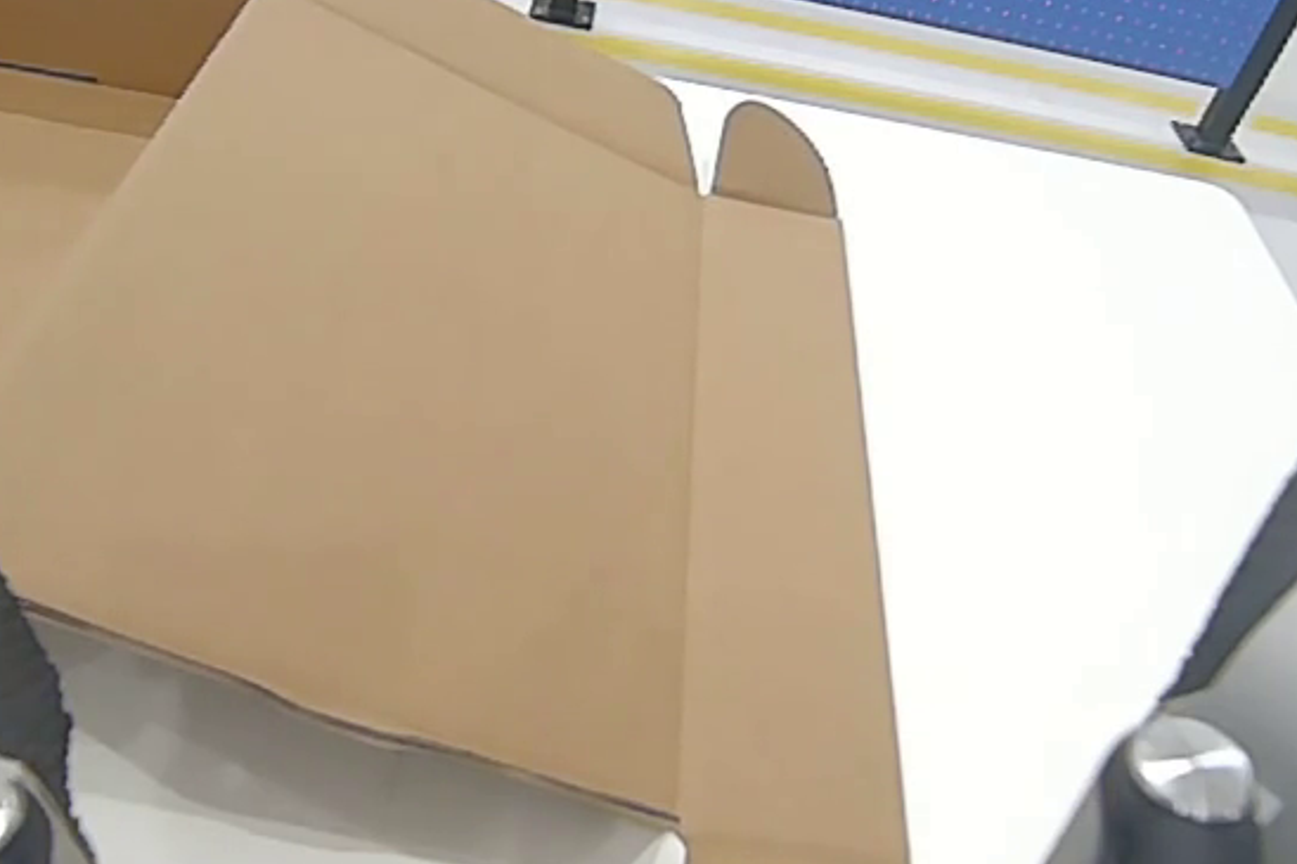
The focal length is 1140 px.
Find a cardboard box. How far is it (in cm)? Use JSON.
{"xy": [467, 432], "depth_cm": 33.7}
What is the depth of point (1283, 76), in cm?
240.7
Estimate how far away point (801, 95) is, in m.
2.339
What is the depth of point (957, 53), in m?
2.548
